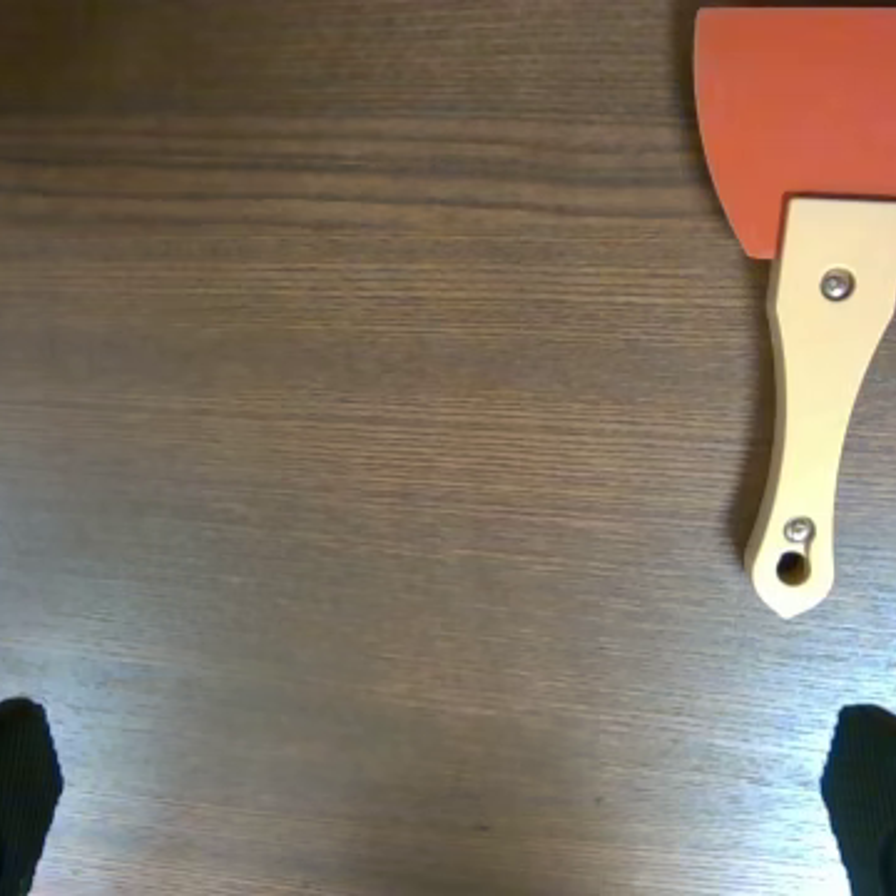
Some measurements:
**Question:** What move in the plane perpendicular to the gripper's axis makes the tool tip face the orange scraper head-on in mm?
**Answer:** Right by 126 millimeters and up by 64 millimeters.

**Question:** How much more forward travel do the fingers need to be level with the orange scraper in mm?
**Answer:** ~182 millimeters.

